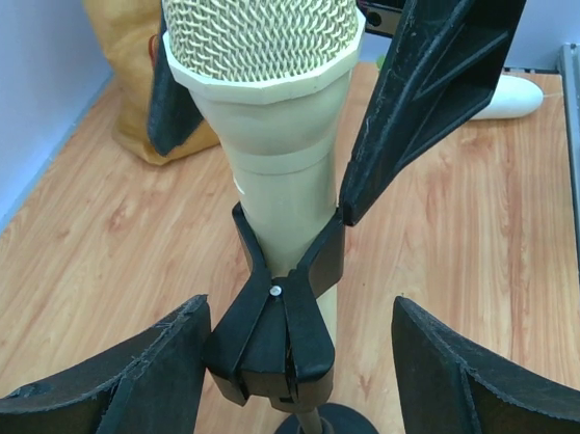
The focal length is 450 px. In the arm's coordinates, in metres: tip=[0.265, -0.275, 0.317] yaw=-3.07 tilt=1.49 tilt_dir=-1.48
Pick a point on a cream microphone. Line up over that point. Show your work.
Cream microphone: pixel (261, 54)
Spot straight below the gripper: (300, 305)
Error right in the image ~ 0.002 m
Error up in the image ~ 0.018 m
Image right, in the arm's axes = (cos(yaw), sin(yaw)) = (cos(-3.07), sin(-3.07)) = (-0.997, -0.072)
Image up, in the arm's axes = (-sin(yaw), cos(yaw)) = (0.072, -0.997)
Move = error right * image right + error up * image up = 0.002 * (-0.997, -0.072) + 0.018 * (0.072, -0.997) = (-0.001, -0.018) m
Target = tip + move = (0.265, -0.275) + (-0.001, -0.018) = (0.264, -0.293) m
Length of the move = sqrt((-0.001)**2 + (-0.018)**2) = 0.018 m
Already lined up (within 0.02 m)? 0.018 < 0.02, so yes
